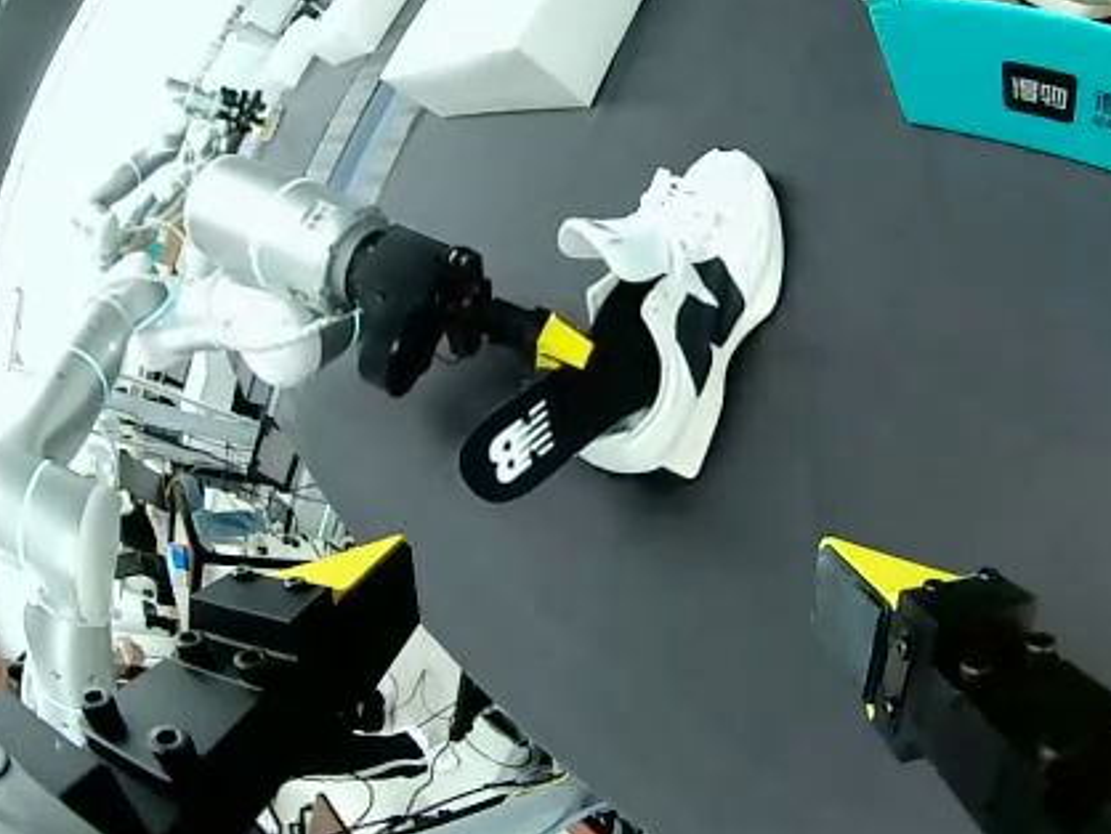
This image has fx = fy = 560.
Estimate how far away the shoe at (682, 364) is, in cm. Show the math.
Real size ≈ 25.5 cm
Edge pixels: (663, 171), (694, 477)
Size in pixels = √((694 - 663)² + (477 - 171)²) = 308 px
Depth = focal length × real size / size in pixels = 560 × 25.5 / 308 = 46.4 cm
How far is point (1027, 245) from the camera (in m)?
0.335
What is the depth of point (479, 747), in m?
0.997
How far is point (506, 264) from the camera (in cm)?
67.1
